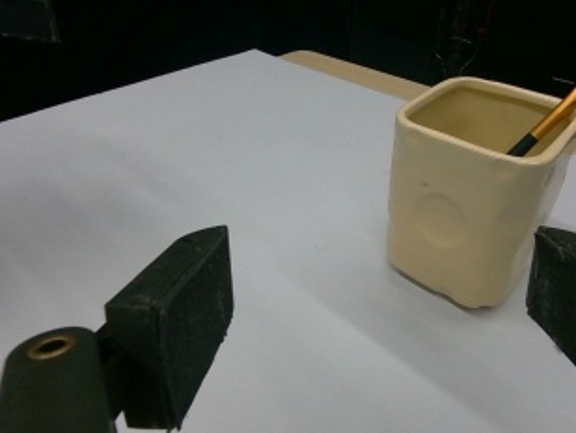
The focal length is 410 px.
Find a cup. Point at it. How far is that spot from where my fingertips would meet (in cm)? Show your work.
Where the fingertips would meet: pixel (376, 247), depth: about 11.2 cm
Cup: pixel (472, 195), depth: about 19.6 cm
Ahead = object depth - fingertip depth = 19.6 - 11.2 = 8.4 cm
Right of the fingertips: about 5.3 cm
Down from the fingertips: about -2.0 cm
Total distance = sqrt(ahead^2 + right^2 + down^2) = sqrt(8.4^2 + 5.3^2 + (-2.0)^2) = 10.1 cm
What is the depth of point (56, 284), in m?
0.270
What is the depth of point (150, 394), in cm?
6.5
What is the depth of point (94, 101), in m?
0.496
